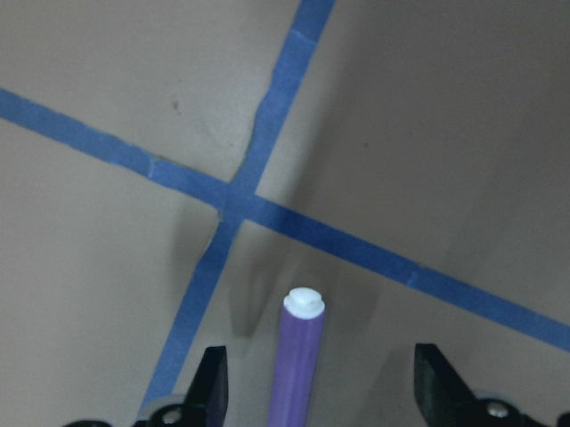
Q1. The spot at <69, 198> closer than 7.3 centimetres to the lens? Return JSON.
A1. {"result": false}

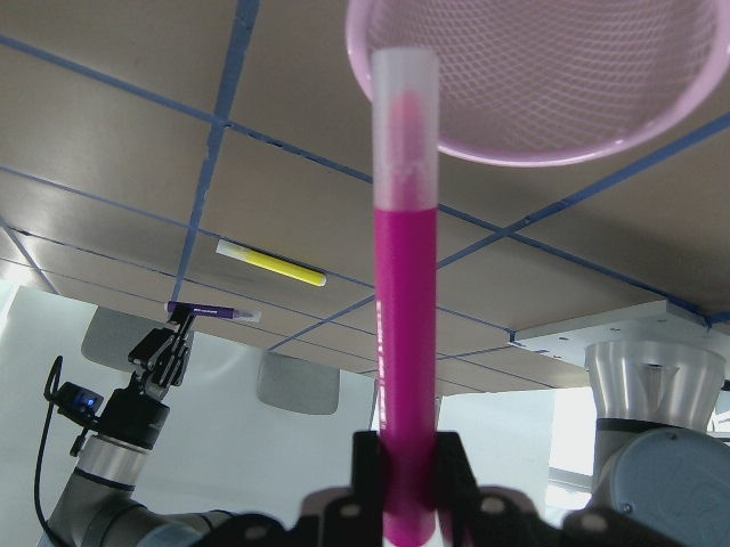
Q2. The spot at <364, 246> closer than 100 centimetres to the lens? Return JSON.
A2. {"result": true}

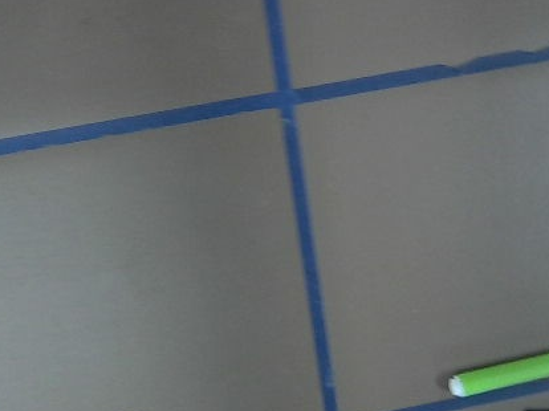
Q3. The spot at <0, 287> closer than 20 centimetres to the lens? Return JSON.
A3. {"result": false}

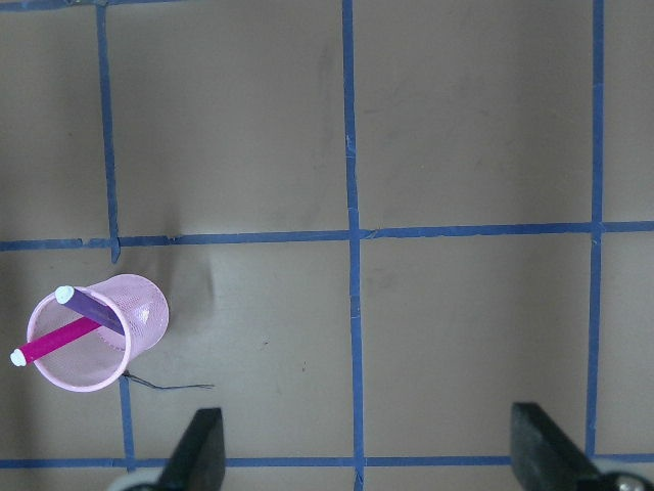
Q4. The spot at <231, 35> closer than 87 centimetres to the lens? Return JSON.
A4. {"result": true}

